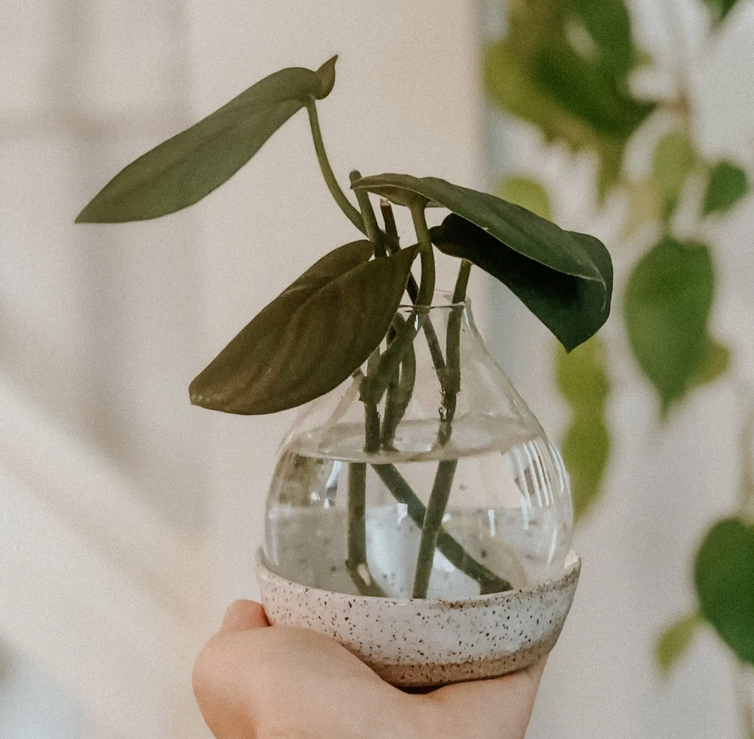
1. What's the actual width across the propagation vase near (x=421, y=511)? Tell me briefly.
About 100 millimeters, judging by the image.
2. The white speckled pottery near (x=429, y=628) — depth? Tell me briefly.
Looks like 355 millimeters.
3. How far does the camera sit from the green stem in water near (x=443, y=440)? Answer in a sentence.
It's 377 millimeters away.
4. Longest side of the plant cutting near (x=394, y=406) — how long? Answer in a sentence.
I'd say 208 millimeters.
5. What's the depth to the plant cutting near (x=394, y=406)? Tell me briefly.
Roughly 371 millimeters.
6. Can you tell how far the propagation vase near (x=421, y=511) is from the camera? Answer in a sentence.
The depth is 373 millimeters.
